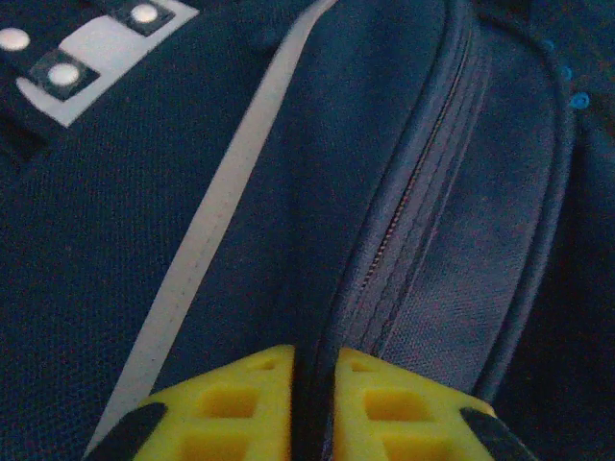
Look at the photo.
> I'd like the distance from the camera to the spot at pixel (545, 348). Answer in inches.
Close to 6.7in.
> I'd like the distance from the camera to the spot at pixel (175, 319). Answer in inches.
Close to 4.2in.
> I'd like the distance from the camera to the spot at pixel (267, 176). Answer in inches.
Close to 4.5in.
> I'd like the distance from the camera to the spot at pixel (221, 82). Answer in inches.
Close to 5.9in.
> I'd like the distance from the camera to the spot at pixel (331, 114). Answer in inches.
Close to 4.2in.
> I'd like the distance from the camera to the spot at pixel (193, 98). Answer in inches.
Close to 5.7in.
